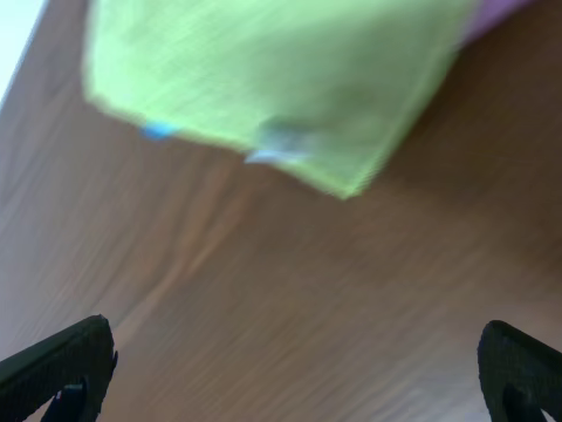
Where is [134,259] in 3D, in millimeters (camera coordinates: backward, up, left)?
(-270, -34, 103)

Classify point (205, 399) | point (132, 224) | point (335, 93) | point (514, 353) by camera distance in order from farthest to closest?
point (132, 224)
point (205, 399)
point (335, 93)
point (514, 353)

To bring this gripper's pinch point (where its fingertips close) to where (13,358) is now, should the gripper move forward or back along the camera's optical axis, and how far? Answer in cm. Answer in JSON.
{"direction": "back", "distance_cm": 2.5}

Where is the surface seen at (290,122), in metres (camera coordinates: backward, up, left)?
(-0.161, 0.038, -0.004)

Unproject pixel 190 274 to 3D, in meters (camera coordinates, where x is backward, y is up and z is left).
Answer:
(-0.234, -0.039, 0.055)

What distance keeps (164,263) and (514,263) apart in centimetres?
19.8

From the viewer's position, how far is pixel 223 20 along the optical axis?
153 mm

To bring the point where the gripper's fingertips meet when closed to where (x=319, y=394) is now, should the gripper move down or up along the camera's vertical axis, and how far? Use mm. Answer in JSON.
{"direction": "down", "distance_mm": 51}

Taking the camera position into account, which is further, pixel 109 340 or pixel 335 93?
pixel 335 93

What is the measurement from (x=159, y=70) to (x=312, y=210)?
0.309ft

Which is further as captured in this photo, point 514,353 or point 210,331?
point 210,331

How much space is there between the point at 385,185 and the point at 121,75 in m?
0.132

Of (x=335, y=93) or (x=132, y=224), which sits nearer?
(x=335, y=93)

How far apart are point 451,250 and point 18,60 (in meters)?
0.485

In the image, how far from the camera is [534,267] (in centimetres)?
12.9

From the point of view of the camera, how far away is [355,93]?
0.148 m

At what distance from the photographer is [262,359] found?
198mm

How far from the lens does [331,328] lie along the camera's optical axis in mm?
175

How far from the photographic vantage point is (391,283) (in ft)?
0.524

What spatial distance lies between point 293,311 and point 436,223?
0.081 m

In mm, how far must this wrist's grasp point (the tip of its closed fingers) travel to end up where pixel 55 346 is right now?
51

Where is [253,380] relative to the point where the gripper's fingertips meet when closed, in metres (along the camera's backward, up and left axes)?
(-0.106, -0.055, 0.017)

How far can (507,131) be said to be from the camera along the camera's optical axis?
13.7 cm

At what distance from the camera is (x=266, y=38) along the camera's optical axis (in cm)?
15.1

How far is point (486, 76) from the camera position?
0.466ft

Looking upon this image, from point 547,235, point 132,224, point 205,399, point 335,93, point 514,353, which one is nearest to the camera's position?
point 514,353

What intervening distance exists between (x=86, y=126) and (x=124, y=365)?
195mm
